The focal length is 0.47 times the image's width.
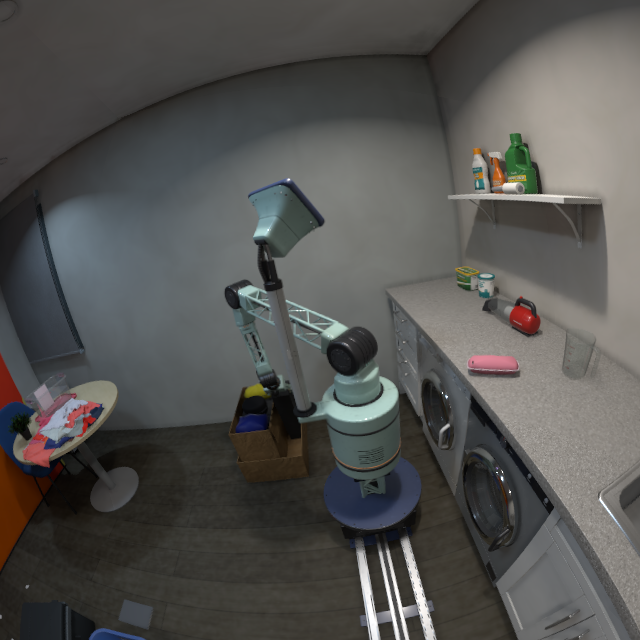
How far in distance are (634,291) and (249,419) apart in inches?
79.29

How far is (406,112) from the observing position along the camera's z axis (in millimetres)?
1613

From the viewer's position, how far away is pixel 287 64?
1.456 metres

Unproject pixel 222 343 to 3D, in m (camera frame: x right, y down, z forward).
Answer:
(-0.728, 0.175, 2.146)

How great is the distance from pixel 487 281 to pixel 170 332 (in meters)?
2.201

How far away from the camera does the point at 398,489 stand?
1257 mm

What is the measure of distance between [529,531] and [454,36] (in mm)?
2390

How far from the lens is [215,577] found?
3.588 ft

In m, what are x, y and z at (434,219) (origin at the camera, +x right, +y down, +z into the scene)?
(0.796, -0.699, 1.893)

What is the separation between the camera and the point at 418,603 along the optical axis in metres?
0.825

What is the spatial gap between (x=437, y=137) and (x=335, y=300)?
1.378 metres

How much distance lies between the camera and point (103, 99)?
1.116 meters

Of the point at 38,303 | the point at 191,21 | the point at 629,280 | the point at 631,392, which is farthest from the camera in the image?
the point at 38,303

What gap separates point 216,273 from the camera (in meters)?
1.955

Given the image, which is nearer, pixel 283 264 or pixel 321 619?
pixel 321 619

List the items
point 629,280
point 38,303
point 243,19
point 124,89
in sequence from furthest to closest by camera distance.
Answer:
point 38,303
point 124,89
point 243,19
point 629,280

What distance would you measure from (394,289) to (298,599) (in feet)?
6.383

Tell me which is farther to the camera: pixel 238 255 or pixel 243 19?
pixel 238 255

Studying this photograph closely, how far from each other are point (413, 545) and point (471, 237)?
6.180 feet

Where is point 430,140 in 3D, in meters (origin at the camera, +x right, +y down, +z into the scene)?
(0.754, -1.225, 1.688)

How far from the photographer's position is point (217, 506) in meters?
1.573

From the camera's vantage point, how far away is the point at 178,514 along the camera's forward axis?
1509 millimetres

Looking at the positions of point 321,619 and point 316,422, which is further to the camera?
point 316,422
